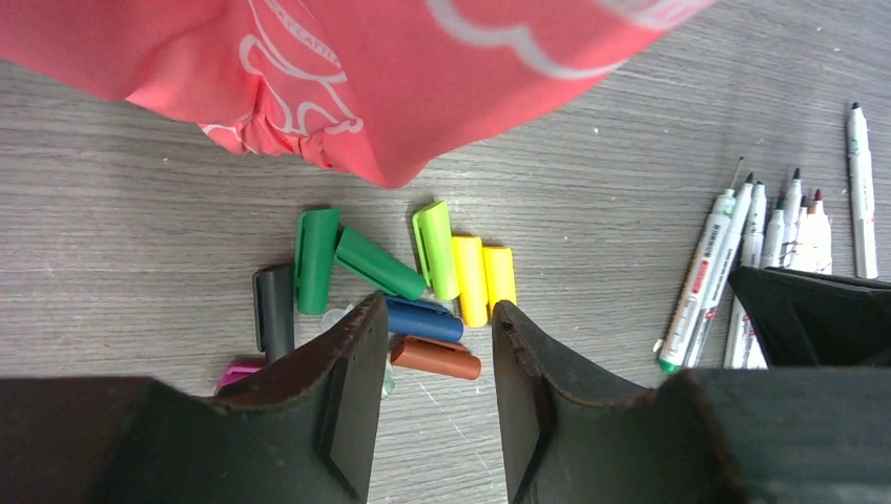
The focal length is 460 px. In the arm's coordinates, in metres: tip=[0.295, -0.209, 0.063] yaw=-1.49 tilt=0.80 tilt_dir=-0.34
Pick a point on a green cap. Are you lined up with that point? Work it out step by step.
Green cap: pixel (319, 221)
Spot straight below the gripper: (402, 285)
Gap right in the picture ≈ -0.032 m
Gap up in the picture ≈ 0.028 m
Picture right, in the arm's axes = (cos(yaw), sin(yaw)) = (cos(-1.49), sin(-1.49)) = (0.081, -0.997)
Picture up, in the arm's axes = (-sin(yaw), cos(yaw)) = (0.997, 0.081)
Move = gap right × picture right + gap up × picture up = -0.032 × (0.081, -0.997) + 0.028 × (0.997, 0.081) = (0.025, 0.034) m
Goal = tip + move = (0.295, -0.209) + (0.025, 0.034) = (0.320, -0.175) m
Length of the move = √(0.025² + 0.034²) = 0.042 m
Lined up (within 0.02 m)? 0.042 ≥ 0.02, so no
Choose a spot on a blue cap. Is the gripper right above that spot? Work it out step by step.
Blue cap: pixel (421, 319)
Spot straight below the gripper: (402, 285)
Gap right in the picture ≈ 0.008 m
Gap up in the picture ≈ -0.016 m
Picture right, in the arm's axes = (cos(yaw), sin(yaw)) = (cos(-1.49), sin(-1.49)) = (0.081, -0.997)
Picture up, in the arm's axes = (-sin(yaw), cos(yaw)) = (0.997, 0.081)
Move = gap right × picture right + gap up × picture up = 0.008 × (0.081, -0.997) + (-0.016) × (0.997, 0.081) = (-0.015, -0.009) m
Goal = tip + move = (0.295, -0.209) + (-0.015, -0.009) = (0.280, -0.218) m
Length of the move = √((-0.015)² + (-0.009)²) = 0.017 m
Lined up (within 0.02 m)? 0.017 < 0.02, so yes
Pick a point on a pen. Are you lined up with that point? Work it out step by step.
Pen: pixel (858, 142)
Spot straight below the gripper: (402, 285)
Gap right in the picture ≈ 0.294 m
Gap up in the picture ≈ 0.067 m
Picture right, in the arm's axes = (cos(yaw), sin(yaw)) = (cos(-1.49), sin(-1.49)) = (0.081, -0.997)
Picture up, in the arm's axes = (-sin(yaw), cos(yaw)) = (0.997, 0.081)
Move = gap right × picture right + gap up × picture up = 0.294 × (0.081, -0.997) + 0.067 × (0.997, 0.081) = (0.091, -0.288) m
Goal = tip + move = (0.295, -0.209) + (0.091, -0.288) = (0.386, -0.497) m
Length of the move = √(0.091² + (-0.288)²) = 0.302 m
Lined up (within 0.02 m)? 0.302 ≥ 0.02, so no
